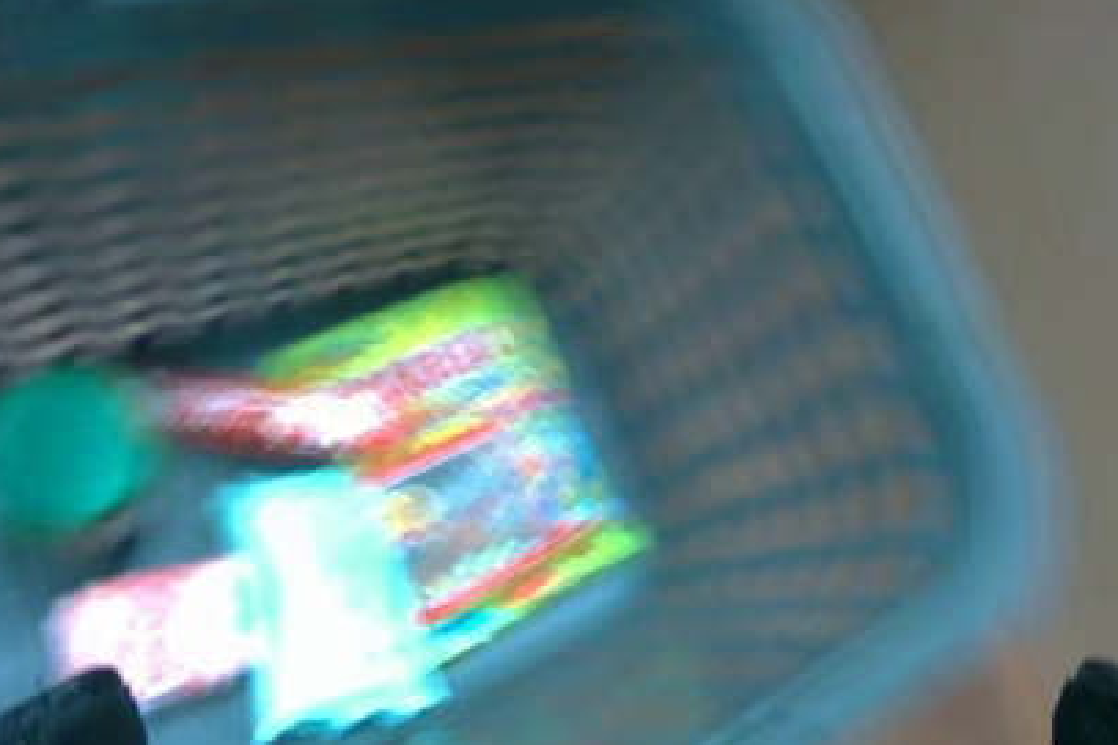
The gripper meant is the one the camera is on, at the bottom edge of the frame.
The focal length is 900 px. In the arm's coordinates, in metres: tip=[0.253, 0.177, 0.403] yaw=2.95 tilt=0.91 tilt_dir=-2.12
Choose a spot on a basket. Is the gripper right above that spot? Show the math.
Basket: pixel (111, 138)
Going straight down, the gripper lands at: (266, 738)
Error right in the picture ≈ -0.095 m
Error up in the picture ≈ 0.195 m
Picture right, in the arm's axes = (cos(yaw), sin(yaw)) = (cos(2.95), sin(2.95)) = (-0.982, 0.190)
Picture up, in the arm's axes = (-sin(yaw), cos(yaw)) = (-0.190, -0.982)
Move = error right × picture right + error up × picture up = -0.095 × (-0.982, 0.190) + 0.195 × (-0.190, -0.982) = (0.056, -0.210) m
Target = tip + move = (0.253, 0.177) + (0.056, -0.210) = (0.309, -0.033) m
Distance to move = √(0.056² + (-0.210)²) = 0.217 m
Lined up (within 0.02 m)? 0.217 ≥ 0.02, so no
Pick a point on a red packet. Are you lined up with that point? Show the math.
Red packet: pixel (152, 622)
Going straight down, the gripper lands at: (266, 738)
Error right in the picture ≈ -0.058 m
Error up in the picture ≈ 0.049 m
Picture right, in the arm's axes = (cos(yaw), sin(yaw)) = (cos(2.95), sin(2.95)) = (-0.982, 0.190)
Picture up, in the arm's axes = (-sin(yaw), cos(yaw)) = (-0.190, -0.982)
Move = error right × picture right + error up × picture up = -0.058 × (-0.982, 0.190) + 0.049 × (-0.190, -0.982) = (0.048, -0.059) m
Target = tip + move = (0.253, 0.177) + (0.048, -0.059) = (0.301, 0.118) m
Distance to move = √(0.048² + (-0.059)²) = 0.076 m
Lined up (within 0.02 m)? 0.076 ≥ 0.02, so no
